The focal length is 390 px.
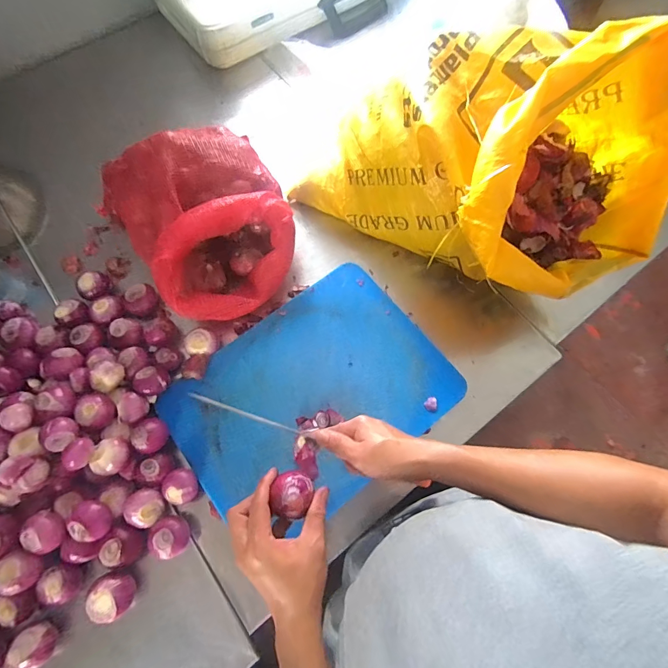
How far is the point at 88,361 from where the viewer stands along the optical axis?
0.598m

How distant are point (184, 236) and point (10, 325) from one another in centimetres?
30.7

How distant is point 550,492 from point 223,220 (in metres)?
0.555

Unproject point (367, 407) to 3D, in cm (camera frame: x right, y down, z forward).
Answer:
(5.1, 11.1, 58.5)

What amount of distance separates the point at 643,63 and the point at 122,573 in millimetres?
893

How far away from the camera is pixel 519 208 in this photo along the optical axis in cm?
52.6

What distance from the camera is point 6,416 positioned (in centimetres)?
53.7

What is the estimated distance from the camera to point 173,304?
1.853ft

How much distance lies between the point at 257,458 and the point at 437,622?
1.184ft

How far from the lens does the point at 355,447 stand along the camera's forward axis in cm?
45.7

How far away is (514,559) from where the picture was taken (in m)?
0.267

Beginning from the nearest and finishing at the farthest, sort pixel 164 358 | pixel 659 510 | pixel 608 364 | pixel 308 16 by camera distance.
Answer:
pixel 659 510, pixel 164 358, pixel 308 16, pixel 608 364

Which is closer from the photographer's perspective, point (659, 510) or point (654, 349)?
point (659, 510)

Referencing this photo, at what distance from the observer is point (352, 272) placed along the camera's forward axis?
0.653 m

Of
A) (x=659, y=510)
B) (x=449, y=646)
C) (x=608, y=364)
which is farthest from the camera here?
(x=608, y=364)

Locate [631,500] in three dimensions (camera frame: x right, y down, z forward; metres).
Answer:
(0.261, 0.145, 0.330)

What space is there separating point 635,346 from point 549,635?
5.288 ft

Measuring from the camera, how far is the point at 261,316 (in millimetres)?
659

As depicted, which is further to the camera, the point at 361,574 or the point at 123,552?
the point at 123,552

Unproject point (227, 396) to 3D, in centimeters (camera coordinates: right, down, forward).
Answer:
(-16.0, 9.4, 59.3)

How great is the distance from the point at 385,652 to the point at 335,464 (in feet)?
1.010

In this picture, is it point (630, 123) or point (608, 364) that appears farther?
point (608, 364)

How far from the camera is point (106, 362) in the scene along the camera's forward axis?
56.5 cm
